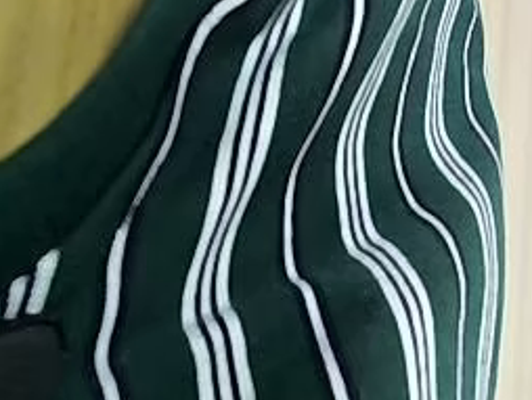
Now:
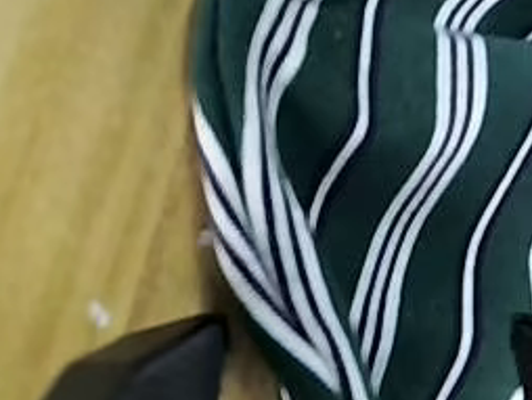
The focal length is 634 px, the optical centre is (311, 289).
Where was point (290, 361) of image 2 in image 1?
moved
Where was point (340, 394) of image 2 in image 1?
moved
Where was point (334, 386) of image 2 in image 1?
moved
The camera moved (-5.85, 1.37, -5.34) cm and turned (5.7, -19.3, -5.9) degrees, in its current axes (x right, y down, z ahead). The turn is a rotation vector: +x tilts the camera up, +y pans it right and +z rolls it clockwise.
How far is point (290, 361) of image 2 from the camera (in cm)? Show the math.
In image 1: it moved, so can't triangulate
Estimated depth ~ 10.1 cm
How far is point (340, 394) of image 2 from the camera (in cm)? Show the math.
In image 1: it moved, so can't triangulate
Estimated depth ~ 10.0 cm
